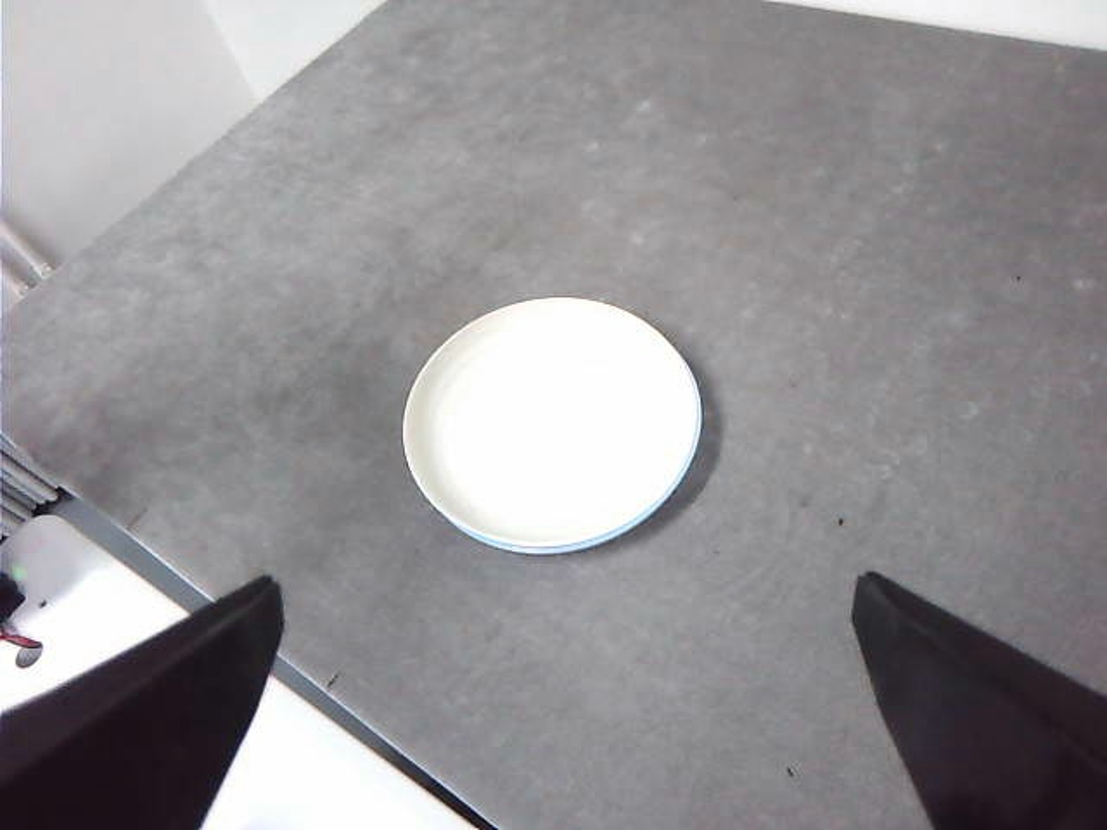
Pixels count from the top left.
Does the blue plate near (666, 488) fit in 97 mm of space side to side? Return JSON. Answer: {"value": false}
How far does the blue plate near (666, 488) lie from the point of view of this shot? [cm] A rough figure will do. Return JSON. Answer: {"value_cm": 50}
